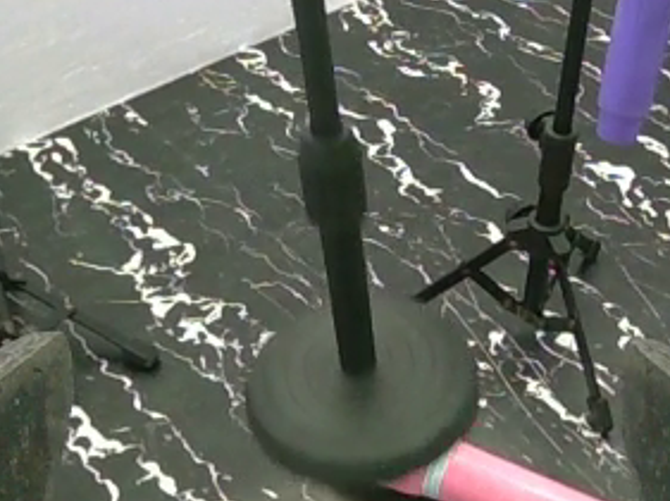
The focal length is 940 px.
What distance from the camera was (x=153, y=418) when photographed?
0.587m

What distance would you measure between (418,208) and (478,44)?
0.249 m

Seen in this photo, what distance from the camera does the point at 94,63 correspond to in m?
0.810

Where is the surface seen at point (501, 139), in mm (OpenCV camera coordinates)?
(140, -93, 782)

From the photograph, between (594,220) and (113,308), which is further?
(594,220)

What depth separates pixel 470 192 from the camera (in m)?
0.735

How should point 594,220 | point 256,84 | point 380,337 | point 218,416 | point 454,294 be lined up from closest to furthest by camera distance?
1. point 380,337
2. point 218,416
3. point 454,294
4. point 594,220
5. point 256,84

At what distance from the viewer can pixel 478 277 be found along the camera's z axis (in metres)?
0.603

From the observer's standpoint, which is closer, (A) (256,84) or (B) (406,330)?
(B) (406,330)

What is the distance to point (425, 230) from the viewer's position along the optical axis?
703 millimetres

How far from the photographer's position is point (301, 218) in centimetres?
72.0

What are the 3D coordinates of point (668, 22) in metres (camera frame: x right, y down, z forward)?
(0.185, -0.126, 0.513)

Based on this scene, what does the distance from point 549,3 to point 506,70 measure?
0.138 metres

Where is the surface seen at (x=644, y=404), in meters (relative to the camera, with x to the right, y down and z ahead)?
(0.045, 0.022, 0.136)

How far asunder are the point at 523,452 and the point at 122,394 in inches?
9.98

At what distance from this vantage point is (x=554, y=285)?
0.657 metres

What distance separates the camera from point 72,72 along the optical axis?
2.631ft

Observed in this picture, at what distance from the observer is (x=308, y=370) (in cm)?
44.9

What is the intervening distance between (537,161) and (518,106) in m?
0.077

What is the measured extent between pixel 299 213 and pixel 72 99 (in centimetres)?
24.4

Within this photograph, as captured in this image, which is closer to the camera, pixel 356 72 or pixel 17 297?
pixel 17 297

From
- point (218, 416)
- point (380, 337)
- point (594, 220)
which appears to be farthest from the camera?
point (594, 220)

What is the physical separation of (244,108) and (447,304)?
0.289 meters
